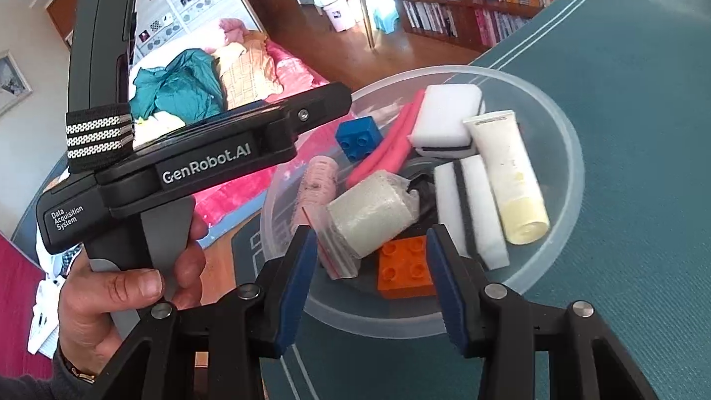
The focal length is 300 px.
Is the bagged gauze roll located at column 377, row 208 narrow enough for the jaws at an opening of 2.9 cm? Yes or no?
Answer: No
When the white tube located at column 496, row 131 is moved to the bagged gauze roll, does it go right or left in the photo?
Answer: left
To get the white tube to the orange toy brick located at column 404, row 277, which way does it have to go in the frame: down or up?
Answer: down
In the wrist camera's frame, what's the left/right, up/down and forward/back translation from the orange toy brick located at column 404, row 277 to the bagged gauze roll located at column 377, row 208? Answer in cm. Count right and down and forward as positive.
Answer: [-1.5, -3.8, 0.6]
